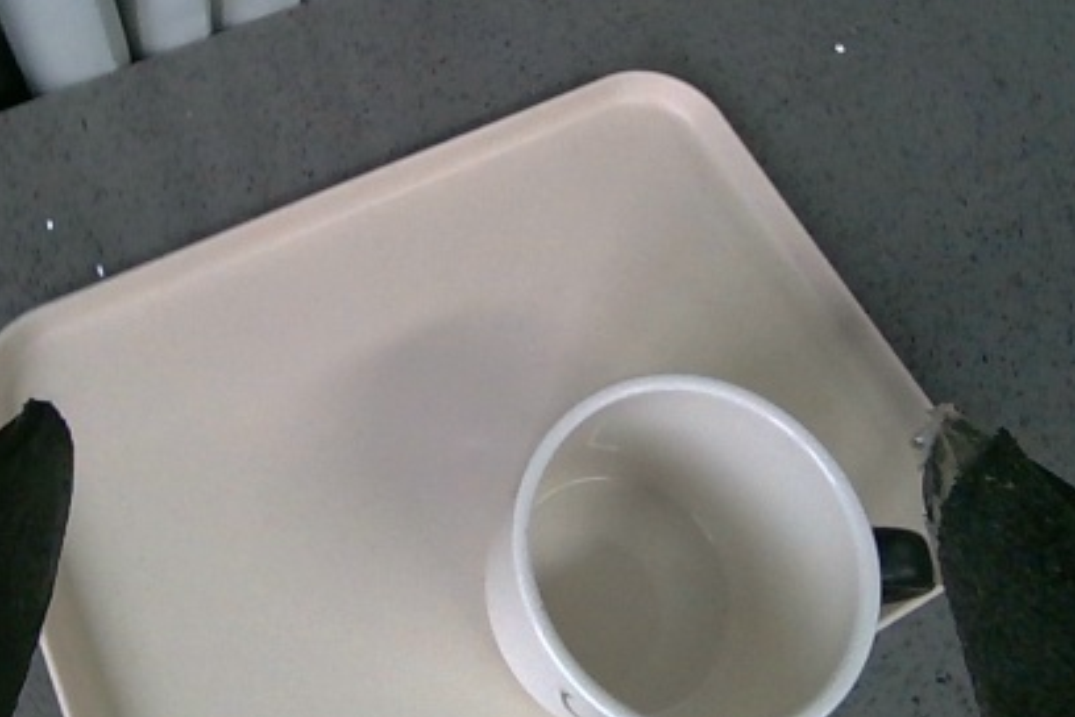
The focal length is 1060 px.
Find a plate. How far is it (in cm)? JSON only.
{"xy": [346, 370], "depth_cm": 37.6}
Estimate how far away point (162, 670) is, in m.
0.325
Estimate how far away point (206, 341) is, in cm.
37.8
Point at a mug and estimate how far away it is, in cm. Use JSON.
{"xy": [686, 565], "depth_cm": 34.7}
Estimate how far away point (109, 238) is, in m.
0.397
